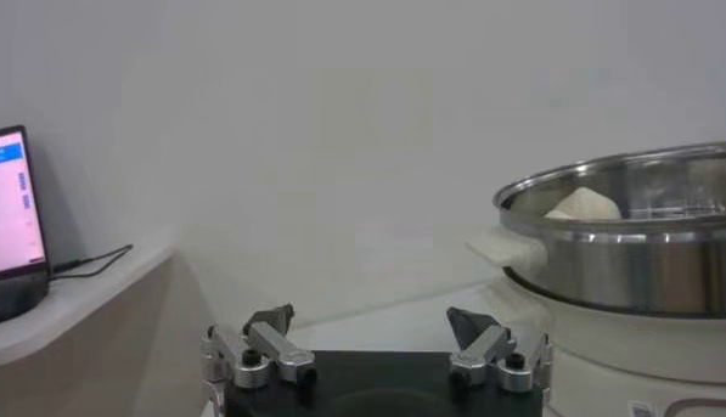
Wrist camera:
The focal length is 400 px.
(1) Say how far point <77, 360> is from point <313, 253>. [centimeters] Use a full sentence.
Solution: Measured in 3D, the distance from point <77, 360> to point <313, 253> is 50.3 centimetres.
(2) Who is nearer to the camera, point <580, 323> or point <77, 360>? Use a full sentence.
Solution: Measured from the camera, the closer of point <580, 323> and point <77, 360> is point <580, 323>.
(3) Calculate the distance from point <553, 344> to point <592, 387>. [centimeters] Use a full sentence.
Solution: Point <553, 344> and point <592, 387> sit about 4.4 centimetres from each other.
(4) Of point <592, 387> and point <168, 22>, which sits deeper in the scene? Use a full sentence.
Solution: Of point <592, 387> and point <168, 22>, the more distant from the viewpoint is point <168, 22>.
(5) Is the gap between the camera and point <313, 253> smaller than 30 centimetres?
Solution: No
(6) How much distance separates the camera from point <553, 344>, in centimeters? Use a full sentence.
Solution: The z-distance from the camera to point <553, 344> is 36.9 centimetres.
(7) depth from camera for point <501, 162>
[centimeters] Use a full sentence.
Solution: The camera sees point <501, 162> at a depth of 69.7 centimetres.
